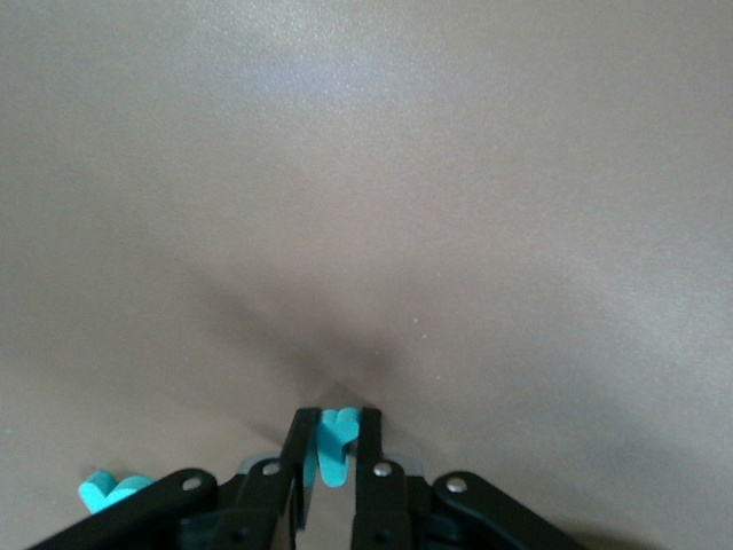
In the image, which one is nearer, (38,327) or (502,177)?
(502,177)

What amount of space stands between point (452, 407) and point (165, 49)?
0.152m

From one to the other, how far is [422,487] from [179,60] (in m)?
0.148

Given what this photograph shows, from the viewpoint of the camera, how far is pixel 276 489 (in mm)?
107

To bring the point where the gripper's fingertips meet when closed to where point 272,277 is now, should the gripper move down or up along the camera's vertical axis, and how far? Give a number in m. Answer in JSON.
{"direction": "up", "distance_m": 0.059}

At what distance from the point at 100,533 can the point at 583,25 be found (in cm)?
18.0

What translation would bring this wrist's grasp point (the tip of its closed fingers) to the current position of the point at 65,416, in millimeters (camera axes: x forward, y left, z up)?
(3, 104, 7)

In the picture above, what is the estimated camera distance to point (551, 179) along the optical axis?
139 millimetres

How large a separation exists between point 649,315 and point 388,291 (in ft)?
0.284

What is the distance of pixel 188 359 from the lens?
15.9 cm

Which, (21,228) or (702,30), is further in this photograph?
(21,228)

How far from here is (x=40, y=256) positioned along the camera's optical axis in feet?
0.510

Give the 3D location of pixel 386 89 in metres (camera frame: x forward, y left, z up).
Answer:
(0.138, -0.005, 0.058)

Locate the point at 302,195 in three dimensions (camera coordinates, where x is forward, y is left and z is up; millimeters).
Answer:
(146, 22, 27)

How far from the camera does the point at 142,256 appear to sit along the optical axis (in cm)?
15.3

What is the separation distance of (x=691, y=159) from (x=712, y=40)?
0.034 m

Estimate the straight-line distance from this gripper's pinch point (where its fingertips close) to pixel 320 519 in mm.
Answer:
33

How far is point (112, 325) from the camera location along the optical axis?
0.159 meters

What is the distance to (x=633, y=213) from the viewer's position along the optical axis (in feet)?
0.458

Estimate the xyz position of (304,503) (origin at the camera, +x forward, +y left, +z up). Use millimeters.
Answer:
(127, 19, -65)

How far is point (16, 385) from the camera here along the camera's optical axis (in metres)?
0.165

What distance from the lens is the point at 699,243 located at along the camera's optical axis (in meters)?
0.140

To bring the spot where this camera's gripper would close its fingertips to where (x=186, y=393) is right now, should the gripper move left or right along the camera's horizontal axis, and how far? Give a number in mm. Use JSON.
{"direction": "left", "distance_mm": 56}

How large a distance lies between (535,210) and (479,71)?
0.046 meters
